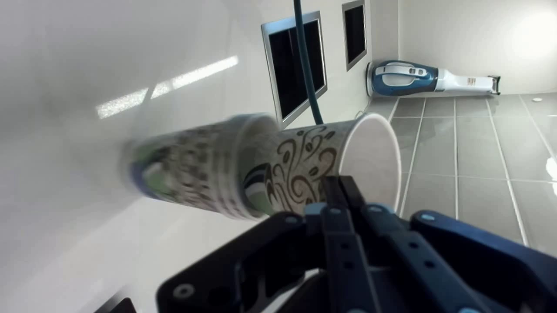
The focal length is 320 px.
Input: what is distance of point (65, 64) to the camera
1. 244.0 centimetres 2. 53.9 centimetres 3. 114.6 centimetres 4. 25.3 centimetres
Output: 4. 25.3 centimetres
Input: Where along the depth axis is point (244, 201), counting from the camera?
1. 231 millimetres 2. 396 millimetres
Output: 1. 231 millimetres
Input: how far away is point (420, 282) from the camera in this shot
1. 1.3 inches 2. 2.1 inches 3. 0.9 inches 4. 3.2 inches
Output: 4. 3.2 inches
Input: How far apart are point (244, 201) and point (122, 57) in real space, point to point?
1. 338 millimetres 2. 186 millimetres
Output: 2. 186 millimetres
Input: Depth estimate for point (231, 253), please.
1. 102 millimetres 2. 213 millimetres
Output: 1. 102 millimetres
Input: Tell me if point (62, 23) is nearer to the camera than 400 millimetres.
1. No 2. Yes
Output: 2. Yes
